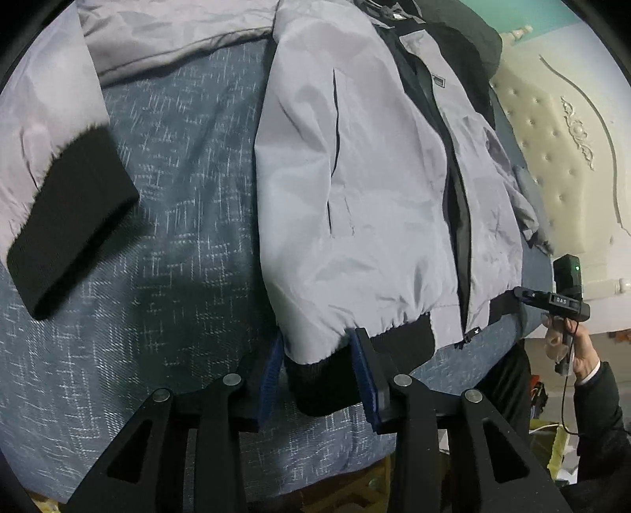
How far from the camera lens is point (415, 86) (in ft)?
0.79

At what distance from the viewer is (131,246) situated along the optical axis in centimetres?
9.6

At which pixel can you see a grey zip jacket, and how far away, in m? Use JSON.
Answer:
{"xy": [355, 197], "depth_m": 0.154}

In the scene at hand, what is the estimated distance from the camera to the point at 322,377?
4.76 inches

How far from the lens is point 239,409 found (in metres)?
0.06

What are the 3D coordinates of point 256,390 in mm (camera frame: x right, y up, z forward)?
(-19, -39, 71)

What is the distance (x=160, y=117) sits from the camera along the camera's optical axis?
0.10m

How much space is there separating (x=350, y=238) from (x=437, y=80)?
1.411 ft

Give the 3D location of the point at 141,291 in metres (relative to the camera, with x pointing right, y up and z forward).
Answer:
(-0.086, -0.010, 0.097)

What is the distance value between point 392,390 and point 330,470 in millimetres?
135

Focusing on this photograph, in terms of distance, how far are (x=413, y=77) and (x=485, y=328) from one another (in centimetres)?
37.1

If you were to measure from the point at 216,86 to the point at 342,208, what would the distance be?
0.13 meters

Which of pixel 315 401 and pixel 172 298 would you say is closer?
pixel 172 298

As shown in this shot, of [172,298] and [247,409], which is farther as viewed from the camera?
[172,298]

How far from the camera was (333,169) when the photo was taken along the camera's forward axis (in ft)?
0.47

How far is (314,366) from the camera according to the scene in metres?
0.12

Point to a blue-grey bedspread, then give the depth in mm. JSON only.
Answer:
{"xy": [177, 197], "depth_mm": 111}

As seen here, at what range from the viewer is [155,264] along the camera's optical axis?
10.3 cm

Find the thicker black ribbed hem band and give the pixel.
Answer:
(402, 347)

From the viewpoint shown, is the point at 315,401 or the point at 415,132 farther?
the point at 415,132
